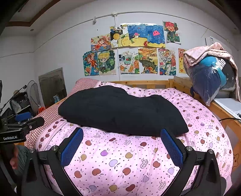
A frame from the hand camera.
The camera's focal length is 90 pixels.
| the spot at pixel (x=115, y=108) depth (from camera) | 285 mm |
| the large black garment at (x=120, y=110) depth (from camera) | 279 mm |
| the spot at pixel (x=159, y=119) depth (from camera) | 252 mm |
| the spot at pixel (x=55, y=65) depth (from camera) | 1331 mm |
